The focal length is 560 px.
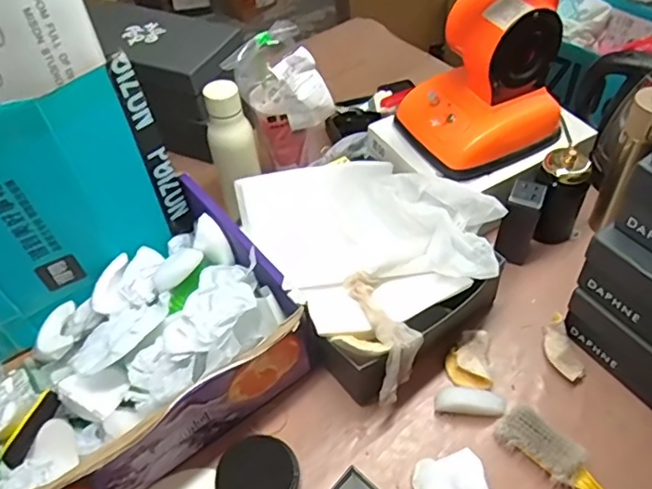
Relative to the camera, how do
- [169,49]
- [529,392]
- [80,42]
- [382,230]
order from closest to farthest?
[80,42] → [529,392] → [382,230] → [169,49]

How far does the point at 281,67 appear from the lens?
2.584 ft

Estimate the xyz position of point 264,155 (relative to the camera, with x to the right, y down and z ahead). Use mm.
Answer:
(-96, -142, 912)

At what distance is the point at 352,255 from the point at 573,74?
0.54 meters

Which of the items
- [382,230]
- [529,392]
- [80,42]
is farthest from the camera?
[382,230]

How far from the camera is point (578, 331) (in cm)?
72.4

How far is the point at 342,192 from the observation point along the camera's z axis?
2.577 feet

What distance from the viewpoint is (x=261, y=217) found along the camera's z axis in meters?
0.81

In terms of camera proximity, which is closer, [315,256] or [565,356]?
[565,356]

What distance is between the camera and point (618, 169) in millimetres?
800

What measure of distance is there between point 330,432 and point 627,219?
17.25 inches

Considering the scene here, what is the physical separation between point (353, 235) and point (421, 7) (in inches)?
41.87

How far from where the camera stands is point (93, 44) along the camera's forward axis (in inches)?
24.31

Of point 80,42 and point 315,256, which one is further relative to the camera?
point 315,256

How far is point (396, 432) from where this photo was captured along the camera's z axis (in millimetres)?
690

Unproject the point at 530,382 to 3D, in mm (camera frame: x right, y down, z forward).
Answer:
(268, 182, 714)

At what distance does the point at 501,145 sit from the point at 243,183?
377 mm

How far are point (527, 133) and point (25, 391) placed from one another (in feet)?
2.52

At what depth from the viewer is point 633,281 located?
602mm

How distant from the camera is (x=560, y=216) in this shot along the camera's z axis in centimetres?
82.6

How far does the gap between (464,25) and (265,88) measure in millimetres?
303

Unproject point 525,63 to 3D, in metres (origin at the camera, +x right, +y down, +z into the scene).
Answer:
(0.283, -0.256, 0.779)
